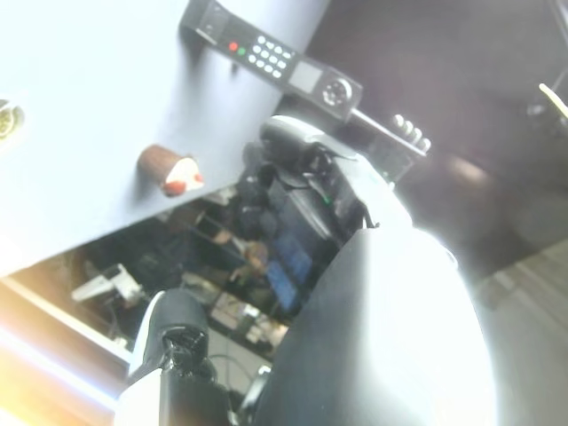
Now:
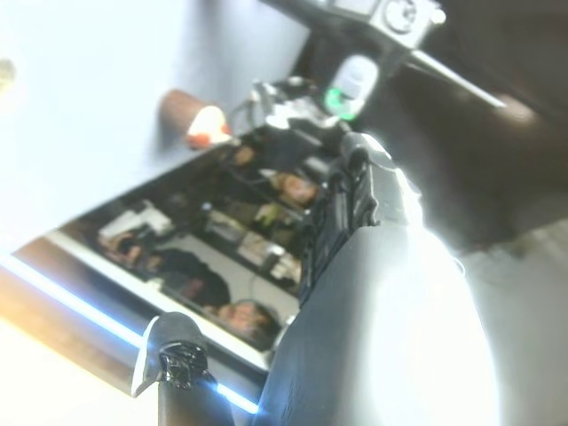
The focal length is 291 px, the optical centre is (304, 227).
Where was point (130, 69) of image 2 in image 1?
[113, 125]
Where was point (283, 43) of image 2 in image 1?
[253, 111]
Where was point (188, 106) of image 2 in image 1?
[166, 157]
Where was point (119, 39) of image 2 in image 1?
[105, 99]
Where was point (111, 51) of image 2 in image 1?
[97, 108]
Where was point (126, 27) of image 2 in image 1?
[112, 90]
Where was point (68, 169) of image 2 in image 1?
[48, 210]
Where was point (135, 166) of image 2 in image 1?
[112, 212]
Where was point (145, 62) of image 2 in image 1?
[127, 120]
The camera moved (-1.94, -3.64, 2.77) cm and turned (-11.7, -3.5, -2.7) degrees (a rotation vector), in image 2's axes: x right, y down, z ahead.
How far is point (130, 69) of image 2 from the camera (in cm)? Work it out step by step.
Match in image 1: (113, 125)
Lens distortion: small
Corrected for the turn = (113, 125) rotated by (11.7, 3.5, 2.7) degrees = (127, 48)
Disparity in y = 48 - 69 = -21 px
Pixels from centre = 48 - 227 = -179 px
Depth = (focal length · move down - pixels from centre · move ahead) / disparity = (291 · (-3.64) - (-179) · 2.77) / (-21) = (-1059.24 - (-495.83)) / (-21) = -563.41 / (-21) = 26.8 cm
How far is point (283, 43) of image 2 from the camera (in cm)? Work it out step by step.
Match in image 1: (253, 111)
Lens distortion: small
Corrected for the turn = (253, 111) rotated by (11.7, 3.5, 2.7) degrees = (274, 34)
Disparity in x = 274 - 283 = -9 px, too small to triangulate
Estimated depth ≈ 58.0 cm
